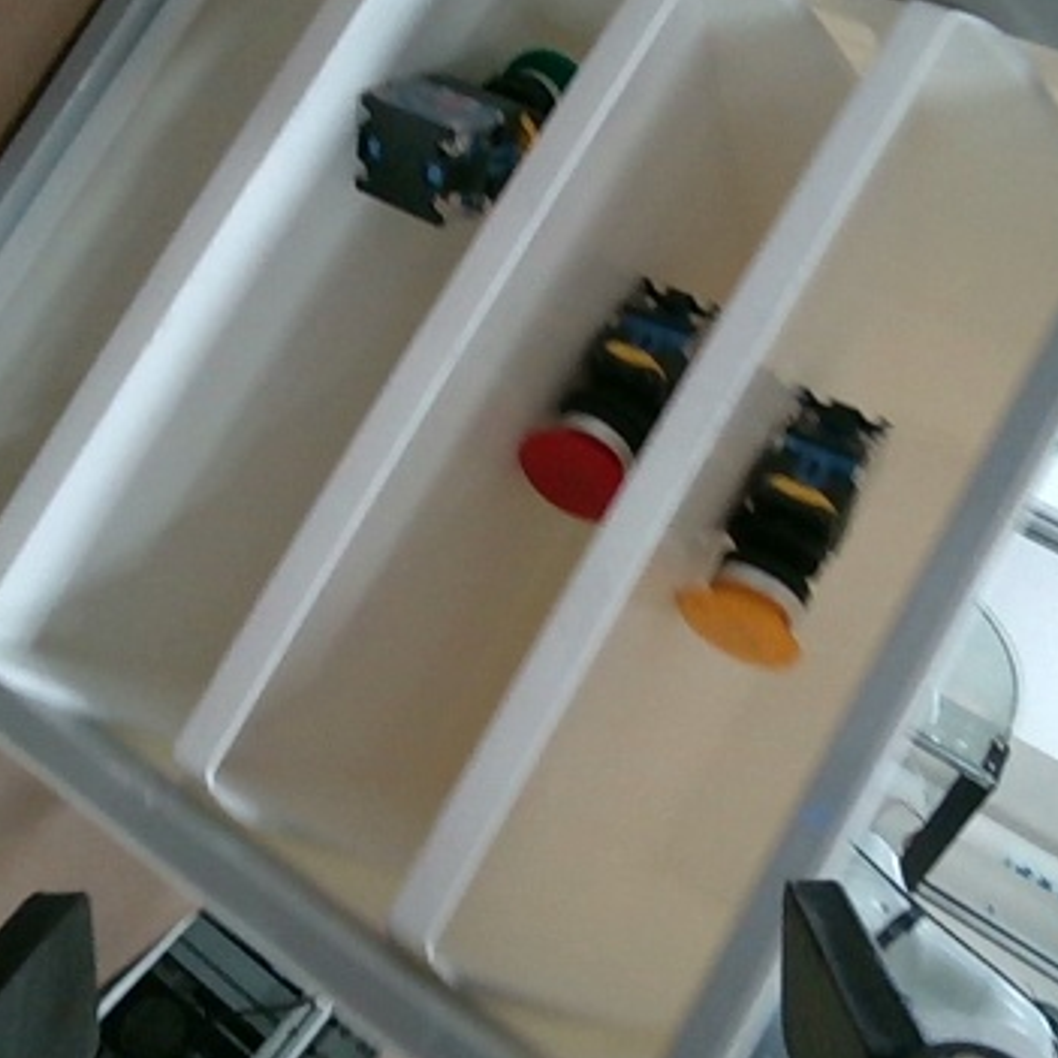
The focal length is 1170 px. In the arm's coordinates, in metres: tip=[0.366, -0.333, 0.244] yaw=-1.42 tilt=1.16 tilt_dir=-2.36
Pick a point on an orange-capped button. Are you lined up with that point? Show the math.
Orange-capped button: pixel (767, 553)
Spot straight below the gripper: left of the picture
Offset right in the picture ≈ 0.164 m
Offset up in the picture ≈ -0.126 m
Picture right, in the arm's axes = (cos(yaw), sin(yaw)) = (cos(-1.42), sin(-1.42)) = (0.150, -0.989)
Picture up, in the arm's axes = (-sin(yaw), cos(yaw)) = (0.989, 0.150)
Move = offset right × picture right + offset up × picture up = 0.164 × (0.150, -0.989) + (-0.126) × (0.989, 0.150) = (-0.100, -0.181) m
Goal = tip + move = (0.366, -0.333) + (-0.100, -0.181) = (0.266, -0.514) m
Length of the move = √((-0.100)² + (-0.181)²) = 0.207 m
Lined up (within 0.02 m)? 0.207 ≥ 0.02, so no
